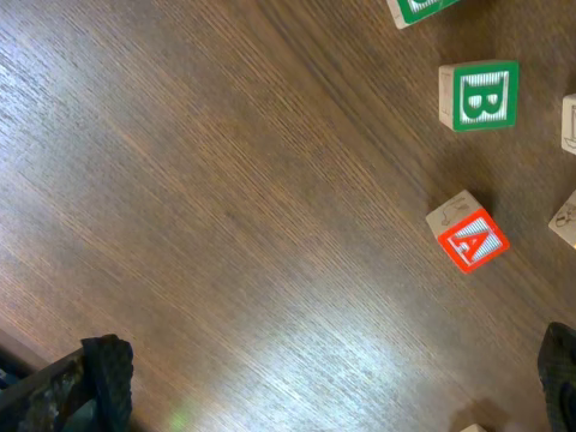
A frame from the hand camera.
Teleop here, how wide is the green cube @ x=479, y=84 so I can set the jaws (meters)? 0.036 m
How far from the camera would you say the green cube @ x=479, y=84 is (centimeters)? 18.3 cm
